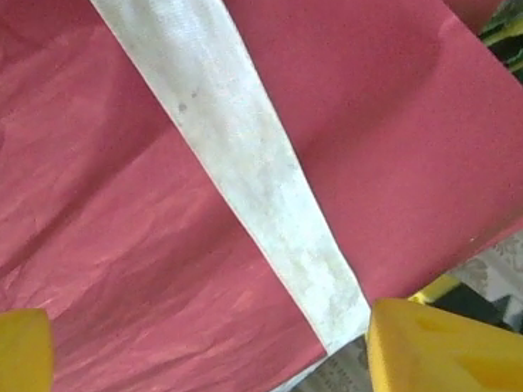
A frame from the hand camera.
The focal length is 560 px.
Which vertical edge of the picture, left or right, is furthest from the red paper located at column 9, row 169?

right

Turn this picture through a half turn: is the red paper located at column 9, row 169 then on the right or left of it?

right

